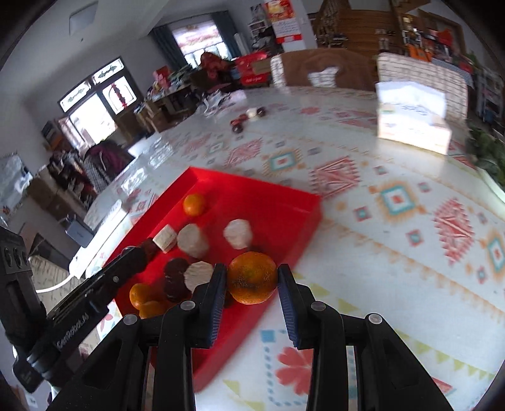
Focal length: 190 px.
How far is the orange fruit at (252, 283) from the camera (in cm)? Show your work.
Physical size ≈ 3.3 cm
Endpoints: (252, 251), (252, 304)
Size in the image = 304 − 251 = 53 px
Depth = focal length × physical size / size in the image = 190 × 3.3 / 53 = 11.8 cm
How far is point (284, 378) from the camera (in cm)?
12.0
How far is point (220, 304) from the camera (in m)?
0.092
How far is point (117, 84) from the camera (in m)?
3.165
